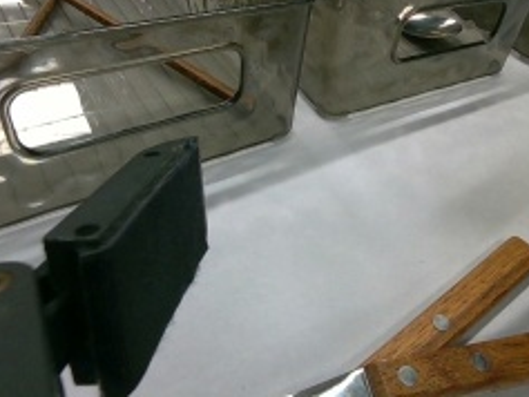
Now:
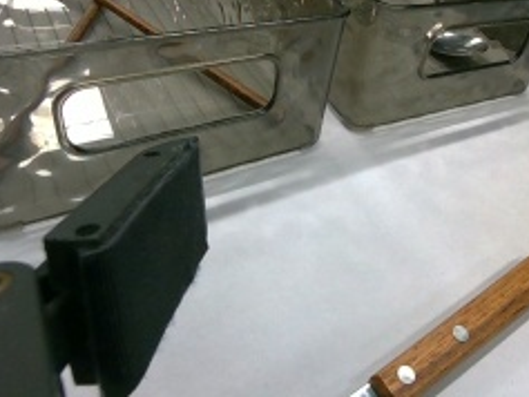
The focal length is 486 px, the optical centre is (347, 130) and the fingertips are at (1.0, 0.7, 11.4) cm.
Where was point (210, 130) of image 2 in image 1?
[178, 125]
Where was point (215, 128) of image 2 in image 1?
[182, 122]
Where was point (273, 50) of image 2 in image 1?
[238, 38]
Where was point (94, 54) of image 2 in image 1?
[49, 49]
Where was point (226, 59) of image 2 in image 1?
[189, 49]
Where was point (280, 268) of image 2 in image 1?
[254, 264]
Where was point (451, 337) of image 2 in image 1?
[432, 327]
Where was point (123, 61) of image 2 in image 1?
[81, 55]
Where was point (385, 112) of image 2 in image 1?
[358, 98]
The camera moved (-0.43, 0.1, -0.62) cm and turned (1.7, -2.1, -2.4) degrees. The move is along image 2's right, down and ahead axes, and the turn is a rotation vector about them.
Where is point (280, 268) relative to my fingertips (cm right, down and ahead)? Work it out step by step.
In image 1: (254, 264)
Lens distortion: small
Corrected for the turn = (254, 264) rotated by (-1.7, 2.1, 2.4) degrees = (266, 275)
Parallax in x = 266 - 280 = -14 px
Pixels from centre = 266 - 347 = -81 px
Depth = (focal length * move right - pixels from centre * move ahead) / parallax = (486 * (-0.43) - (-81) * (-0.62)) / (-14) = (-208.98 - 50.22) / (-14) = -259.2 / (-14) = 18.5 cm
Right of the camera = (x - centre x) * depth / focal length = (280 - 347) * 18.5 / 486 = -2.6 cm
Down from the camera = (y - centre y) * depth / focal length = (268 - 130) * 18.5 / 486 = 5.3 cm
From the fingertips = (right, down, depth) - fingertips = (-2.6, 5.3, 18.5) - (1.0, 0.7, 11.4) = (-3.6, 4.6, 7.1) cm
Would the fingertips close on that exact spot? no
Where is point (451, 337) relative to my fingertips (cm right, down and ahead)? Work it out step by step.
In image 1: (432, 327)
Lens distortion: small, but the shift is too small to rely on once the turn is undone
Depth by eye: about 17.2 cm
Right of the camera = (x - centre x) * depth / focal length = (451 - 347) * 17.2 / 486 = 3.7 cm
Down from the camera = (y - centre y) * depth / focal length = (337 - 130) * 17.2 / 486 = 7.3 cm
From the fingertips = (right, down, depth) - fingertips = (3.7, 7.3, 17.2) - (1.0, 0.7, 11.4) = (2.7, 6.6, 5.8) cm
Would the fingertips close on that exact spot? no
